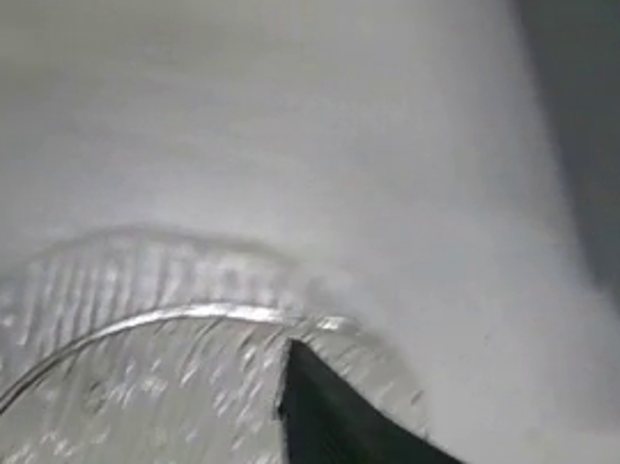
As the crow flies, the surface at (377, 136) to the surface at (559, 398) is 136mm.
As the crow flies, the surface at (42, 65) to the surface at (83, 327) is 68mm.
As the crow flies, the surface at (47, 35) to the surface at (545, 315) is 189mm.
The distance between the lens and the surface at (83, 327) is 222mm.
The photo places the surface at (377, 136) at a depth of 243mm.
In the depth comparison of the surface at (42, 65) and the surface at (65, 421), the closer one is the surface at (42, 65).
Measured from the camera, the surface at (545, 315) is 306mm away.
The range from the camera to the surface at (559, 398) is 327mm.
